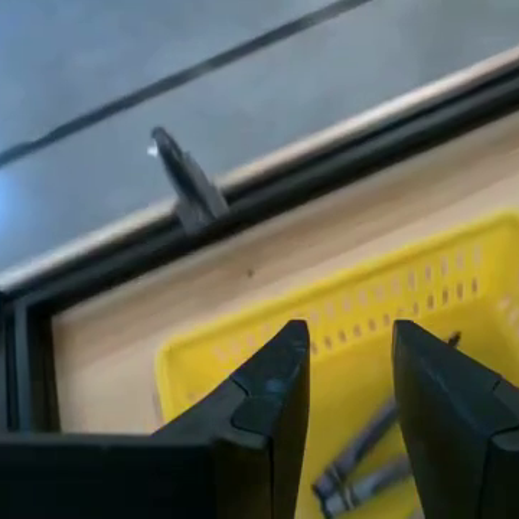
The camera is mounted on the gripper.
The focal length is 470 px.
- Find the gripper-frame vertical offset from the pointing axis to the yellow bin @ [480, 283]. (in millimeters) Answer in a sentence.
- The up/down move of the end effector in its own frame that lines it up with the yellow bin @ [480, 283] is 23 millimeters down.
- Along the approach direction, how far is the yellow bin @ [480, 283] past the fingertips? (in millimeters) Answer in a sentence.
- Projected onto the approach axis, the distance from the fingertips to the yellow bin comes to 93 millimeters.
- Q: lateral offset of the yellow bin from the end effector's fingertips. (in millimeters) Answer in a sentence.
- Relative to the jaws, the side-to-side position of the yellow bin is 63 millimeters to the right.
